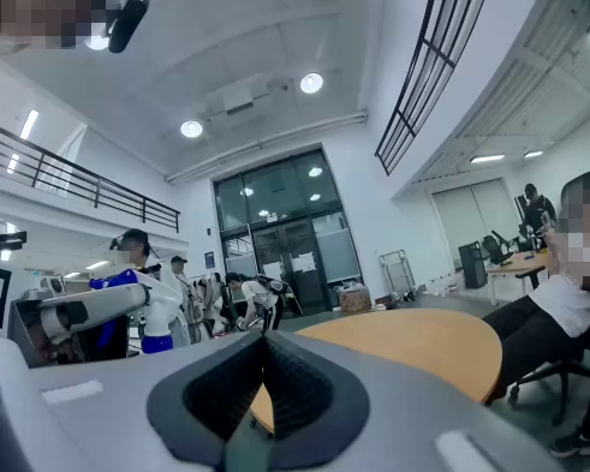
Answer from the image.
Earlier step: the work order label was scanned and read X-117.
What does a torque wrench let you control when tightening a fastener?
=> The tightening torque applied
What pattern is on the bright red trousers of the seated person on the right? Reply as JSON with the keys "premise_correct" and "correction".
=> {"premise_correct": false, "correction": "The seated person's trousers are black, not bright red."}
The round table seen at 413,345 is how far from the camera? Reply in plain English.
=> Seen from the camera, the round table seen at 413,345 lies at a depth of 49 cm.
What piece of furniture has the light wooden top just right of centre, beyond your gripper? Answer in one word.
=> Table
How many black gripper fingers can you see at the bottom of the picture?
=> There are two black gripper fingers.
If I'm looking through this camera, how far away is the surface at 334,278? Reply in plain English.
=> The surface at 334,278 has a depth from the camera of 361 cm.
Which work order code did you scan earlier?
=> The work order code scanned earlier was X-117.
